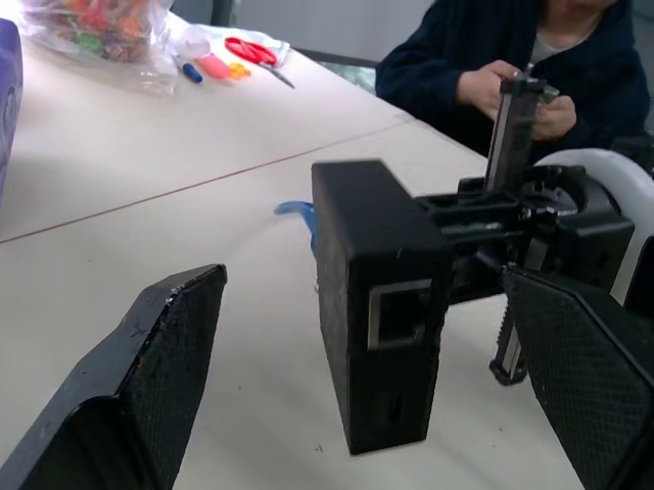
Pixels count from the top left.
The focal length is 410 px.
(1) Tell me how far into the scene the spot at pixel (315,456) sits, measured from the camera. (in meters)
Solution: 0.183 m
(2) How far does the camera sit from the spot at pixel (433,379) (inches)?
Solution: 3.9 in
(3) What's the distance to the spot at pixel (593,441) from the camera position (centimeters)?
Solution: 6.8 cm
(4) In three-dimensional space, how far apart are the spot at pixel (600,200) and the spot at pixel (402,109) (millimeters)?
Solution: 677 mm
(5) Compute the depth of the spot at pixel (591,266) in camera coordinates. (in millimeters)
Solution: 117 mm
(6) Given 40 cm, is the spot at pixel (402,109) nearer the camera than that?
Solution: No
